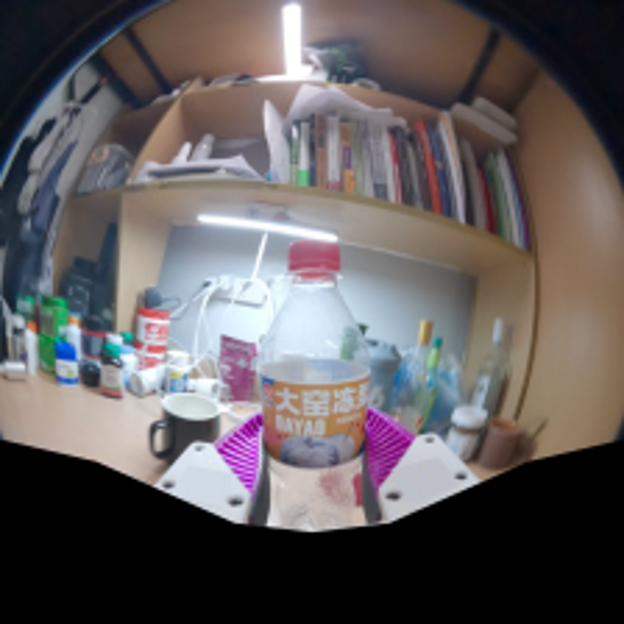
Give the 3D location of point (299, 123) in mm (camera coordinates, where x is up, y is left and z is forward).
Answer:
(458, 35, 465)

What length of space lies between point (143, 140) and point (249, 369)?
2.347ft

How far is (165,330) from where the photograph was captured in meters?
0.59

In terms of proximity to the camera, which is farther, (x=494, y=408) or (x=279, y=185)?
(x=494, y=408)

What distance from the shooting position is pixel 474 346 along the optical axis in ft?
2.06

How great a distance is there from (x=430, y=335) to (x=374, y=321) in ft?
0.91

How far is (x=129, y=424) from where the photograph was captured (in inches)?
11.55

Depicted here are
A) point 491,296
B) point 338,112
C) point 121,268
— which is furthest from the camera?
point 491,296

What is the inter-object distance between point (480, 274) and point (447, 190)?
1.170ft

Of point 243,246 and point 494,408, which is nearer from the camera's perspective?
point 494,408

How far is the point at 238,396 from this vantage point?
56.0cm

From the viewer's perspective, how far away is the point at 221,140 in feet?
2.25

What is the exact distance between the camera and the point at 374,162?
1.478 ft

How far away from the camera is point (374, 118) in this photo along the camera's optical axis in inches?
17.04

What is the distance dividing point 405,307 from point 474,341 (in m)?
0.26

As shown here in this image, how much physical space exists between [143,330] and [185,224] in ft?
1.17

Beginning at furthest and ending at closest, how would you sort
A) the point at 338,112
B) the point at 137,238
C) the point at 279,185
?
the point at 137,238 → the point at 338,112 → the point at 279,185

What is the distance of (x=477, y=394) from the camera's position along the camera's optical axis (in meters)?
0.46

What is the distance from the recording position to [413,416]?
438mm

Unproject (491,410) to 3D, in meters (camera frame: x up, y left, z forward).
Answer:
(-0.244, -0.434, 0.431)

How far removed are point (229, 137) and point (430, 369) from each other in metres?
0.97

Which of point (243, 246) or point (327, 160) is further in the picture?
point (243, 246)

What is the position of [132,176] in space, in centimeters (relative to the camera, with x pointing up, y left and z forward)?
(34.1, 46.2, 40.9)
